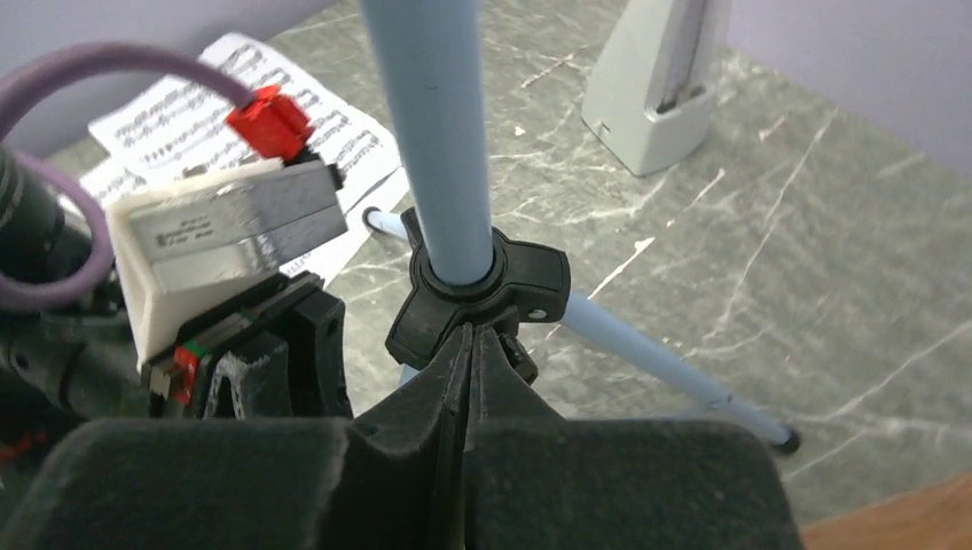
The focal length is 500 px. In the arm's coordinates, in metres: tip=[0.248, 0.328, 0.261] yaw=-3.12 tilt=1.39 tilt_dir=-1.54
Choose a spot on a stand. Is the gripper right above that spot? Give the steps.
Stand: at (491, 281)
Where the gripper would land: (502, 465)
Error right in the picture ~ 0.004 m
Error up in the picture ~ 0.019 m
Picture right, in the arm's axes = (cos(yaw), sin(yaw)) = (cos(-3.12), sin(-3.12)) = (-1.000, -0.022)
Picture up, in the arm's axes = (-sin(yaw), cos(yaw)) = (0.022, -1.000)
Move = error right * picture right + error up * picture up = 0.004 * (-1.000, -0.022) + 0.019 * (0.022, -1.000) = (-0.004, -0.019) m
Goal = tip + move = (0.248, 0.328) + (-0.004, -0.019) = (0.244, 0.309) m
Distance to move = sqrt((-0.004)**2 + (-0.019)**2) = 0.019 m
Lined up (within 0.02 m)? 0.019 < 0.02, so yes
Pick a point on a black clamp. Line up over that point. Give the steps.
Black clamp: at (520, 292)
Where the gripper would land: (502, 465)
Error right in the picture ~ 0.013 m
Error up in the picture ~ 0.018 m
Picture right, in the arm's axes = (cos(yaw), sin(yaw)) = (cos(-3.12), sin(-3.12)) = (-1.000, -0.022)
Picture up, in the arm's axes = (-sin(yaw), cos(yaw)) = (0.022, -1.000)
Move = error right * picture right + error up * picture up = 0.013 * (-1.000, -0.022) + 0.018 * (0.022, -1.000) = (-0.013, -0.018) m
Goal = tip + move = (0.248, 0.328) + (-0.013, -0.018) = (0.235, 0.310) m
Distance to move = sqrt((-0.013)**2 + (-0.018)**2) = 0.022 m
Lined up before moving (within 0.02 m)? 0.022 >= 0.02, so no
